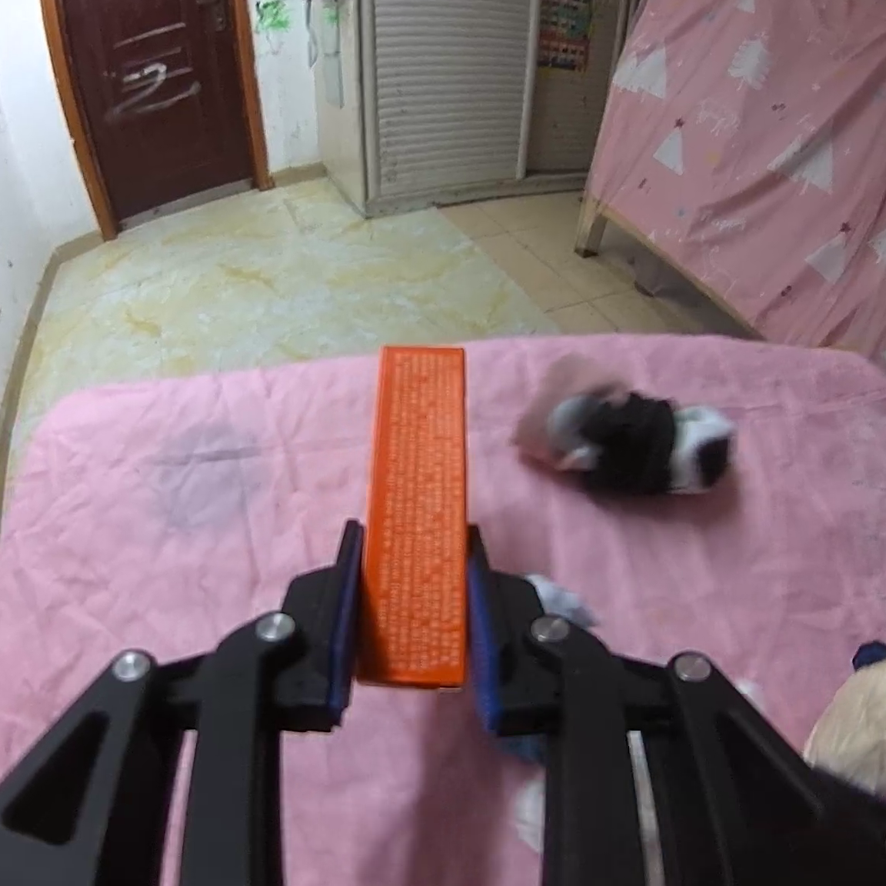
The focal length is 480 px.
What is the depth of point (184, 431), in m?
0.199
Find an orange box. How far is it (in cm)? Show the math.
Pixel: (419, 512)
Endpoints: (367, 514), (467, 519)
Size in the image = √((467 − 367)² + (519 − 514)²) = 100 px
Physical size ≈ 2.4 cm
Distance from the camera = focal length × physical size / size in the image = 480 × 2.4 / 100 = 11.5 cm
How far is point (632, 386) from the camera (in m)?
0.216
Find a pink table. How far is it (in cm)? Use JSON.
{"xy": [171, 558], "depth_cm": 16.1}
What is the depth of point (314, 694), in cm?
6.7
